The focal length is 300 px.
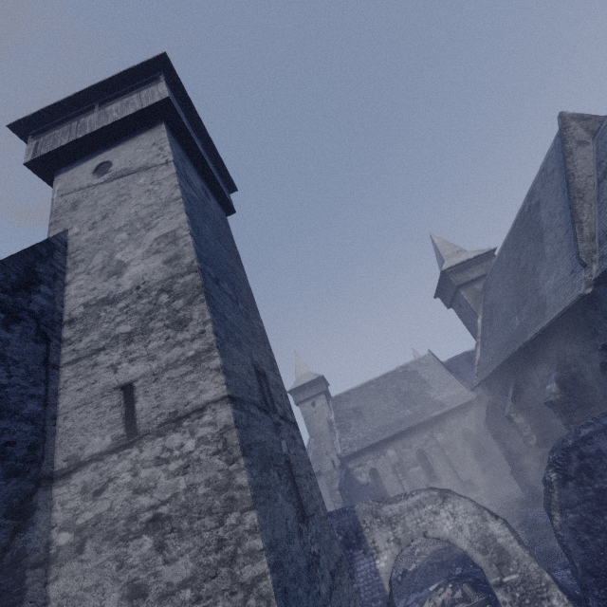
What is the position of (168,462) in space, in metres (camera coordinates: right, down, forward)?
(-1.62, 1.91, 3.64)

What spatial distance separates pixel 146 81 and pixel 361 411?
98.8ft

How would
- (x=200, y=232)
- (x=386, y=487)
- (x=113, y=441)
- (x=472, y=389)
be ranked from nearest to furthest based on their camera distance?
1. (x=113, y=441)
2. (x=200, y=232)
3. (x=472, y=389)
4. (x=386, y=487)

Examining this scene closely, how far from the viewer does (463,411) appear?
88.0 feet

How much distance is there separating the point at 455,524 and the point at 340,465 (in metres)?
22.1

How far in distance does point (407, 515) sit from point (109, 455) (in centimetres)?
961

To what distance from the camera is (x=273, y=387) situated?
243 inches

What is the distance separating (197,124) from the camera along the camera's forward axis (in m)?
9.20

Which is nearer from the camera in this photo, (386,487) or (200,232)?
(200,232)

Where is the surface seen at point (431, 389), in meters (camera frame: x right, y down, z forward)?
(12.43, 8.36, 29.56)

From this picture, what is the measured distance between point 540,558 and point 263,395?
14251 millimetres

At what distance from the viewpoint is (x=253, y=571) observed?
2.96m

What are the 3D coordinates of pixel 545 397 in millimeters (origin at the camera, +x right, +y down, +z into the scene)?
(9444, 3678, 11828)

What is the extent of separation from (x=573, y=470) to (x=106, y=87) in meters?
15.8

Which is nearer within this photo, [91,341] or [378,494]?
[91,341]

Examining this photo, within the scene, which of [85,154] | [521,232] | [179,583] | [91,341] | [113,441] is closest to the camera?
[179,583]

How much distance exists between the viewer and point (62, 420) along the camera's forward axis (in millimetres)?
4273

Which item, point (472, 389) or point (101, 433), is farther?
point (472, 389)

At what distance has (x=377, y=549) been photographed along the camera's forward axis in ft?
31.6

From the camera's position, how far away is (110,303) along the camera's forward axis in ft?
16.6

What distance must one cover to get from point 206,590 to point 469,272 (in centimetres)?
2456

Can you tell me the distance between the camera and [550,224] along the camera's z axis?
1192 cm

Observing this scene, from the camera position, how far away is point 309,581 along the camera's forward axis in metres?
3.71
